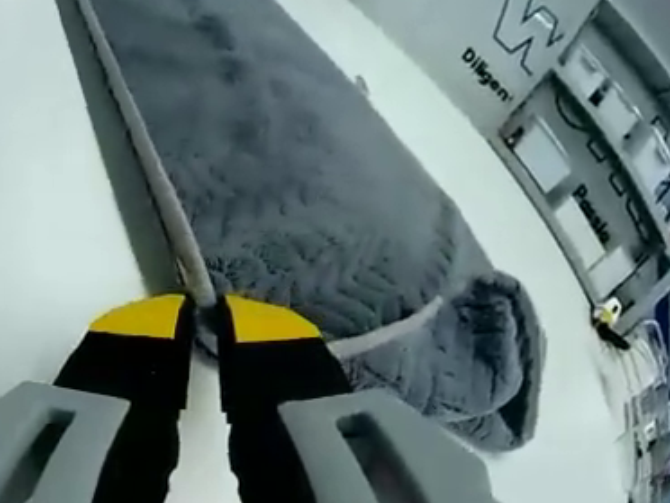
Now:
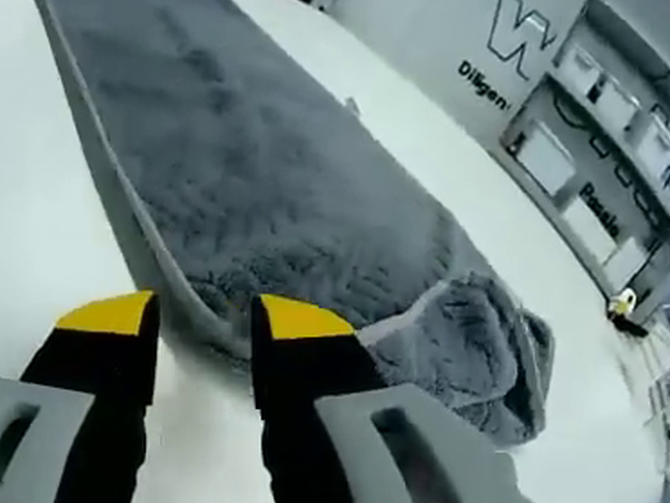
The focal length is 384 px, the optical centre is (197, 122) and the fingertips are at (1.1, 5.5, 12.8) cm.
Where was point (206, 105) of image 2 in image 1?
[216, 73]
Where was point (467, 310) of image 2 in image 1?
[485, 318]
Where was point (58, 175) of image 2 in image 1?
[59, 144]
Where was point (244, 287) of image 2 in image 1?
[252, 277]
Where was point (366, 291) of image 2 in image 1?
[372, 283]
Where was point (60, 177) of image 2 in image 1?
[60, 147]
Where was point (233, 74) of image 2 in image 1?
[243, 43]
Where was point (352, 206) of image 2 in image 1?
[361, 191]
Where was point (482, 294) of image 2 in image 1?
[505, 301]
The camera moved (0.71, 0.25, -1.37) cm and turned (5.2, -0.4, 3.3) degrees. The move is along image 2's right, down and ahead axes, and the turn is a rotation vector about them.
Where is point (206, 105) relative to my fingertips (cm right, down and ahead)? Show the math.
In image 1: (216, 73)
Lens distortion: small
With the camera's turn undone = (216, 73) rotated by (-5.2, 0.4, -3.3) degrees = (217, 107)
Parallax in x = 217 - 206 = 11 px
Pixels from centre = 217 - 197 = 20 px
Depth = (focal length * move right - pixels from centre * move ahead) / parallax = (384 * 0.71 - 20 * (-1.37)) / 11 = (272.64 - (-27.4)) / 11 = 300.04 / 11 = 27.3 cm
Right of the camera = (x - centre x) * depth / focal length = (206 - 197) * 27.3 / 384 = 0.6 cm
Down from the camera = (y - centre y) * depth / focal length = (105 - 122) * 27.3 / 384 = -1.2 cm
Offset = (right, down, depth) - fingertips = (0.6, -1.2, 27.3) - (1.1, 5.5, 12.8) = (-0.5, -6.7, 14.5) cm
If I closed now, would that point be between the fingertips? no
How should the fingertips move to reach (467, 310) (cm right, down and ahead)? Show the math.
In image 1: (485, 318)
Lens distortion: too large to triangulate
Estimated depth: about 15.6 cm
Right of the camera: about 15.1 cm
Down from the camera: about 10.6 cm
Offset = (right, down, depth) - fingertips = (15.1, 10.6, 15.6) - (1.1, 5.5, 12.8) = (14.0, 5.1, 2.8) cm
If I closed now, would that point be between the fingertips? no
